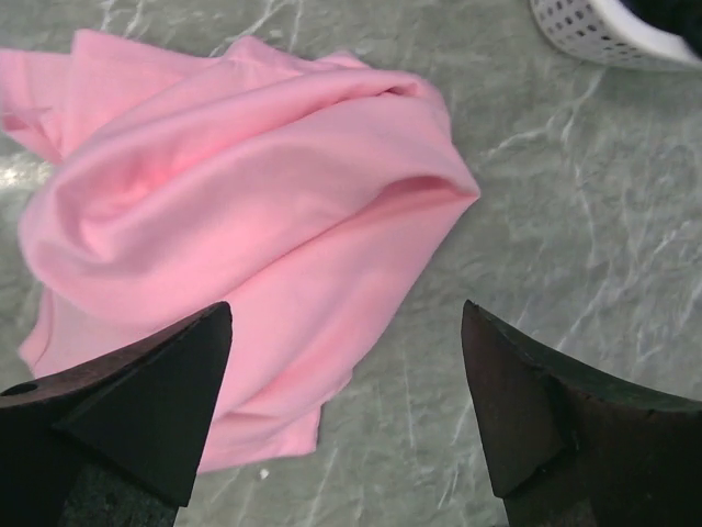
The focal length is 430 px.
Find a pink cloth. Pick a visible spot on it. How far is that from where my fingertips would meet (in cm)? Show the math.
Where the fingertips would meet: at (344, 315), depth ≈ 14.9 cm
Pink cloth: at (286, 187), depth ≈ 25.2 cm
Ahead = object depth - fingertip depth = 25.2 - 14.9 = 10.3 cm
Right of the fingertips ≈ -3.7 cm
Down from the fingertips ≈ -6.2 cm
Distance = √(ahead² + right² + down²) = √(10.3² + (-3.7)² + (-6.2)²) = 12.6 cm
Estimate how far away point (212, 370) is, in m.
0.13
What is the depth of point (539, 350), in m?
0.10
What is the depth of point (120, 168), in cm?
22.4
